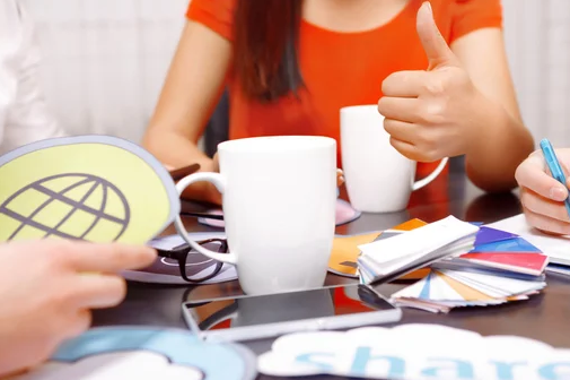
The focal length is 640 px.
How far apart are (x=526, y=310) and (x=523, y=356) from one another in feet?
0.30

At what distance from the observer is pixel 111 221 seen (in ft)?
1.72

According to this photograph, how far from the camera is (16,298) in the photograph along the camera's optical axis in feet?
1.25

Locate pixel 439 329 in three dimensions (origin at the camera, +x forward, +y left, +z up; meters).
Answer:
(0.46, -0.11, -0.10)

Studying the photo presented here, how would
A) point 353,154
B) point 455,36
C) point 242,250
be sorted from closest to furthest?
1. point 242,250
2. point 353,154
3. point 455,36

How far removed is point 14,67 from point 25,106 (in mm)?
84

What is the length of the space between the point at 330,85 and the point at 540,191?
2.56 ft

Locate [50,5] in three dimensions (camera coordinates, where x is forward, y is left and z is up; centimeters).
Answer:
(156, 57, 45)

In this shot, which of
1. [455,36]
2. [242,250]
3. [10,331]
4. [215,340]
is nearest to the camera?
[10,331]

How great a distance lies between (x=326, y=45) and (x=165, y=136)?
1.38 ft

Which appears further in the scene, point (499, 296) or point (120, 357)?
point (499, 296)

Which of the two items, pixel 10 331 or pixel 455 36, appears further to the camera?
pixel 455 36

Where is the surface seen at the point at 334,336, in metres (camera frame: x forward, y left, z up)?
(0.46, -0.04, -0.10)

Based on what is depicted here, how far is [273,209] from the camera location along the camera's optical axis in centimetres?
53

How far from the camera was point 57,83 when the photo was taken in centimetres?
161

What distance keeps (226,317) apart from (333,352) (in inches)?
3.7

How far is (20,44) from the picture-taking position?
1.38 meters

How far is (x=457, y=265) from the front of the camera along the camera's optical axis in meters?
0.57

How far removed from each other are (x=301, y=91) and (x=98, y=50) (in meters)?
0.57

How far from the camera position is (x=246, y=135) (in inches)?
56.9

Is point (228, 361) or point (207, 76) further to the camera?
point (207, 76)

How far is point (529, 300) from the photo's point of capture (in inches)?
20.7

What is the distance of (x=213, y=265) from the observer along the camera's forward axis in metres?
0.64
